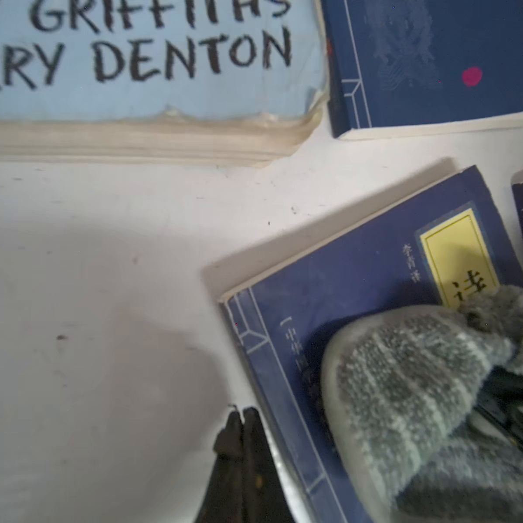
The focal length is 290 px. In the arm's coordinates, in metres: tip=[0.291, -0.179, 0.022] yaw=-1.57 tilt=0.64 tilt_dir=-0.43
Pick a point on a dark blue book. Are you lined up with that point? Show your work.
Dark blue book: pixel (428, 251)
Spot straight below the gripper: (227, 405)
Error right in the image ≈ 0.086 m
Error up in the image ≈ 0.055 m
Image right, in the arm's axes = (cos(yaw), sin(yaw)) = (cos(-1.57), sin(-1.57)) = (0.001, -1.000)
Image up, in the arm's axes = (-sin(yaw), cos(yaw)) = (1.000, 0.001)
Move = error right * image right + error up * image up = 0.086 * (0.001, -1.000) + 0.055 * (1.000, 0.001) = (0.055, -0.086) m
Target = tip + move = (0.291, -0.179) + (0.055, -0.086) = (0.346, -0.265) m
Distance to move = sqrt(0.055^2 + (-0.086)^2) = 0.102 m
Lined up (within 0.02 m)? 0.102 >= 0.02, so no
